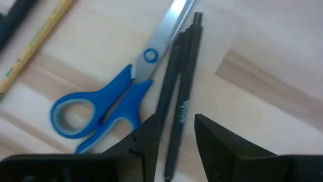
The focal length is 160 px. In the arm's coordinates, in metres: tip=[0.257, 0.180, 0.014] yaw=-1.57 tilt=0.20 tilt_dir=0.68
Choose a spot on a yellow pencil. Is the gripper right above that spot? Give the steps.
Yellow pencil: at (35, 41)
Spot straight below the gripper: (178, 109)
Error right in the picture ~ -0.128 m
Error up in the picture ~ 0.055 m
Picture right, in the arm's axes = (cos(yaw), sin(yaw)) = (cos(-1.57), sin(-1.57)) = (0.001, -1.000)
Picture up, in the arm's axes = (-sin(yaw), cos(yaw)) = (1.000, 0.001)
Move = error right * picture right + error up * picture up = -0.128 * (0.001, -1.000) + 0.055 * (1.000, 0.001) = (0.055, 0.128) m
Target = tip + move = (0.257, 0.180) + (0.055, 0.128) = (0.312, 0.308) m
Distance to move = sqrt(0.055**2 + 0.128**2) = 0.139 m
Lined up (within 0.02 m)? 0.139 >= 0.02, so no
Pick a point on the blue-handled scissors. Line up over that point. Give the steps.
Blue-handled scissors: at (103, 109)
Spot straight below the gripper: (178, 109)
Error right in the picture ~ -0.063 m
Error up in the picture ~ -0.002 m
Picture right, in the arm's axes = (cos(yaw), sin(yaw)) = (cos(-1.57), sin(-1.57)) = (0.001, -1.000)
Picture up, in the arm's axes = (-sin(yaw), cos(yaw)) = (1.000, 0.001)
Move = error right * picture right + error up * picture up = -0.063 * (0.001, -1.000) + (-0.002) * (1.000, 0.001) = (-0.002, 0.063) m
Target = tip + move = (0.257, 0.180) + (-0.002, 0.063) = (0.255, 0.243) m
Distance to move = sqrt((-0.002)**2 + 0.063**2) = 0.063 m
Already lined up (within 0.02 m)? 0.063 >= 0.02, so no
